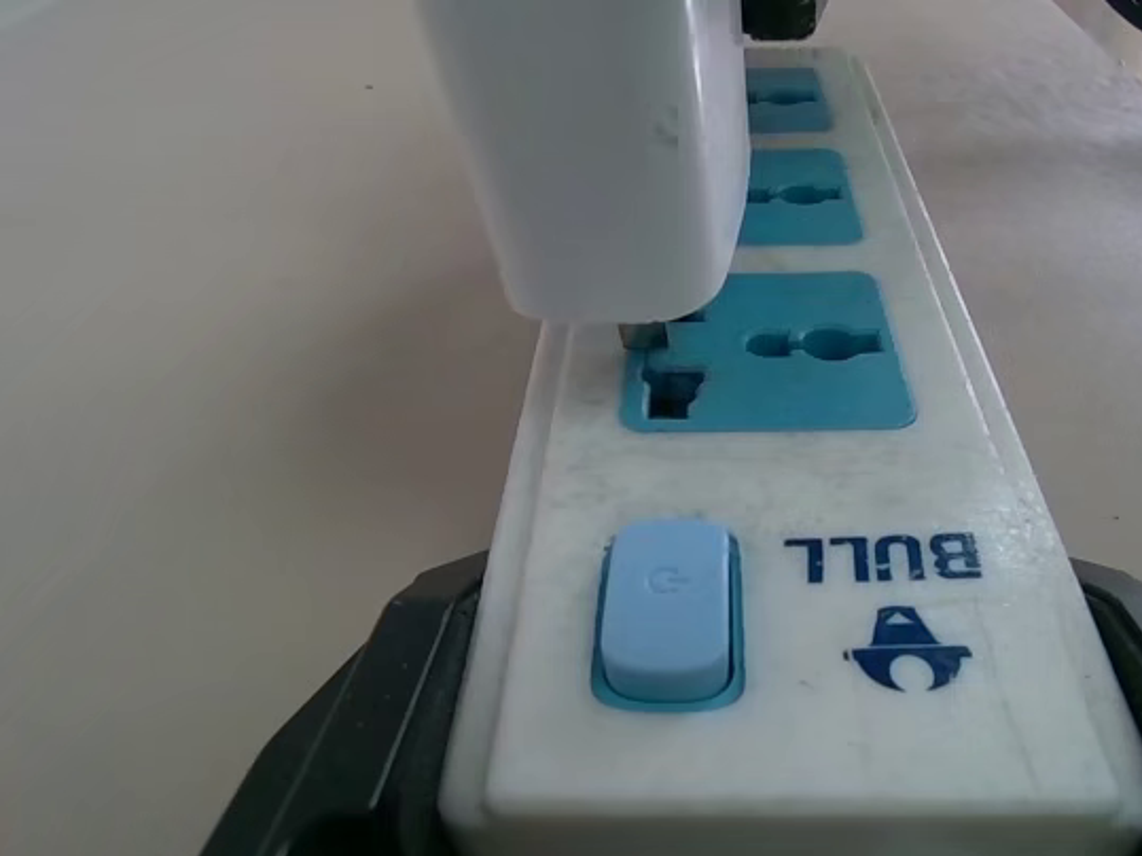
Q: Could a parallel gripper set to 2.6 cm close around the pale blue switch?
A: Yes.
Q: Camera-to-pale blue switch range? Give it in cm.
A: 6.8 cm.
